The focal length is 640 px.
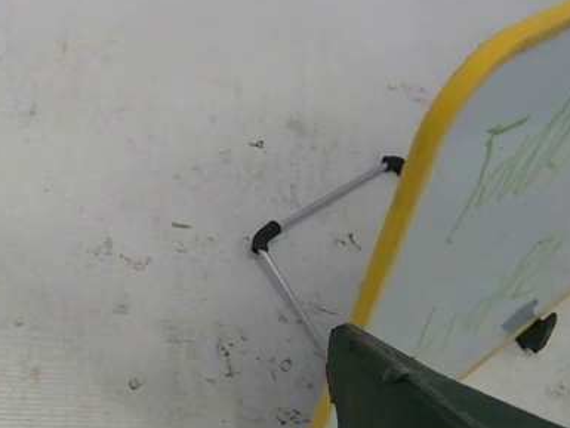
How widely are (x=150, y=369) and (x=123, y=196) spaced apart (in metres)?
0.115

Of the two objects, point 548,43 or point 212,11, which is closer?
point 548,43

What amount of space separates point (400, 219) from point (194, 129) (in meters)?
0.282

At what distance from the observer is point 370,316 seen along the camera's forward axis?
23.3 centimetres

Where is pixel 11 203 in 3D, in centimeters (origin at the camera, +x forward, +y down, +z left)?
(37.5, -0.7, 16.9)

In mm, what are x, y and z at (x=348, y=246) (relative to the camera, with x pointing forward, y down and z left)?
(469, 24, -42)

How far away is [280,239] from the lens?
448 mm

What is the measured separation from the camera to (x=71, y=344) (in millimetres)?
355

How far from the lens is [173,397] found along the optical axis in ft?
1.210

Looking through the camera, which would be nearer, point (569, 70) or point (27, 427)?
point (569, 70)

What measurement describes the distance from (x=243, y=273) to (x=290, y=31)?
0.218 metres

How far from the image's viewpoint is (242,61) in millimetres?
502

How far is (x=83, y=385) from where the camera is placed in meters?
0.349

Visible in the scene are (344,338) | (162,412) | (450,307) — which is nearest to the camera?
(344,338)

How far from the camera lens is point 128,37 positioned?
1.533ft

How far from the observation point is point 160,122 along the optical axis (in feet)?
1.466

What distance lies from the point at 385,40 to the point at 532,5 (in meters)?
0.187

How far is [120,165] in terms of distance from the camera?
0.420 m

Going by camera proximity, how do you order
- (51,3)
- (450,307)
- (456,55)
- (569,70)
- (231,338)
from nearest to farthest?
1. (569,70)
2. (450,307)
3. (231,338)
4. (51,3)
5. (456,55)

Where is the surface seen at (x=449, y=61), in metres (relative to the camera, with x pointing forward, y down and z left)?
(0.597, -0.129, -0.136)

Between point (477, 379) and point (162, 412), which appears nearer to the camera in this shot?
point (162, 412)

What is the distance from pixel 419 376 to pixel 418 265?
12.4 centimetres

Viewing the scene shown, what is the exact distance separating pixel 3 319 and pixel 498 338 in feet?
1.009
